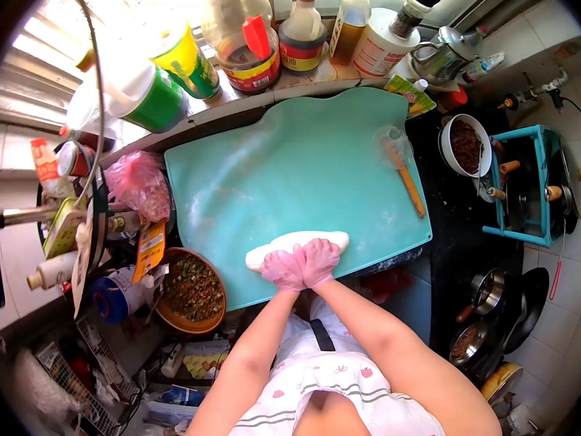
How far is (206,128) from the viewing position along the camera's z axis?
20.24 inches

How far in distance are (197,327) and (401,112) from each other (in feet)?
2.731

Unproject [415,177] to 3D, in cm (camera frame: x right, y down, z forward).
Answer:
(35.3, -11.8, 56.0)

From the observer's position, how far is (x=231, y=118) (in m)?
0.510

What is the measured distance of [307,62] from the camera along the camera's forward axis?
1.186ft

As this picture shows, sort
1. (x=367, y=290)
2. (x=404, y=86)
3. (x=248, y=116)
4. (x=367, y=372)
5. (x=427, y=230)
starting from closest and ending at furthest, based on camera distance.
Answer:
(x=367, y=372) → (x=404, y=86) → (x=248, y=116) → (x=427, y=230) → (x=367, y=290)

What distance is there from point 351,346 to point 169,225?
0.542 metres

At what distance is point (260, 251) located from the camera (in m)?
0.529

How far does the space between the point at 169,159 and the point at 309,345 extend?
0.583 meters

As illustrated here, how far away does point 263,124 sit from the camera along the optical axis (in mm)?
516

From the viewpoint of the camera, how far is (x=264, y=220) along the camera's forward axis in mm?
574

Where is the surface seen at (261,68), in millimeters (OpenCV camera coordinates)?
(-55, -263, 328)

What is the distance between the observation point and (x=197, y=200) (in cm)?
56.0

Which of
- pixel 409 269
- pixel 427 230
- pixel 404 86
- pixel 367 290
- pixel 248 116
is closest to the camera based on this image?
pixel 404 86

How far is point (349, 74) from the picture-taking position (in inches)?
16.57

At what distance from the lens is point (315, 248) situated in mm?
490

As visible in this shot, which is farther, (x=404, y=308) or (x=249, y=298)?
(x=404, y=308)

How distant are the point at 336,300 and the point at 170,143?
0.565 meters

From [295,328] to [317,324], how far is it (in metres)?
0.131

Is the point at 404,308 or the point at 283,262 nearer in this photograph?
the point at 283,262

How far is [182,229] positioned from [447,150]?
0.731m

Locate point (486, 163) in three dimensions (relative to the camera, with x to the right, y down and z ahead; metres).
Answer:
(0.526, -0.155, 0.416)

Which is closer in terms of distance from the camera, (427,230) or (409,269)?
(427,230)
